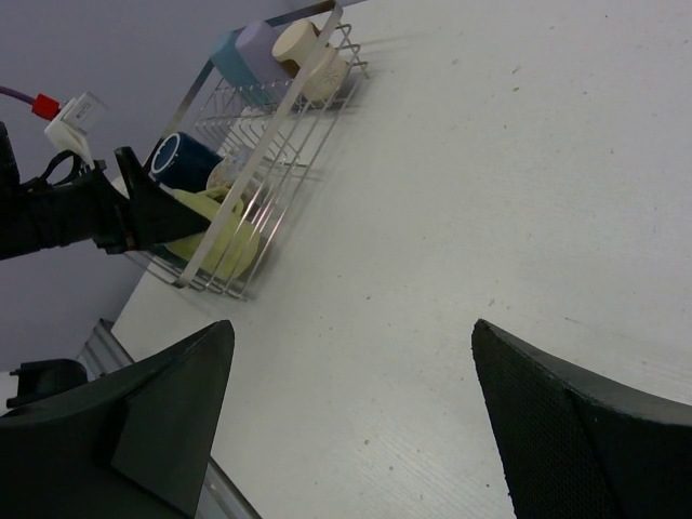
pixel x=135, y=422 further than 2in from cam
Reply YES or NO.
YES

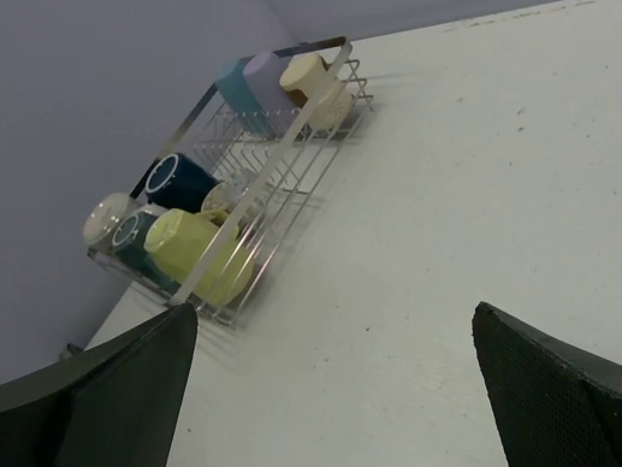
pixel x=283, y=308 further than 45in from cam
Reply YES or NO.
NO

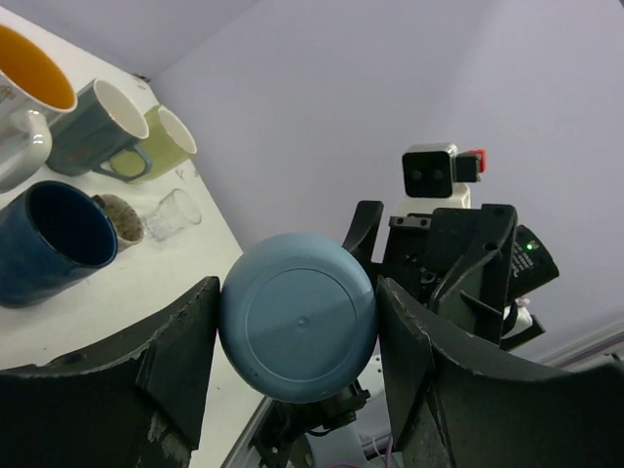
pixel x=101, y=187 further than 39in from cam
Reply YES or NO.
NO

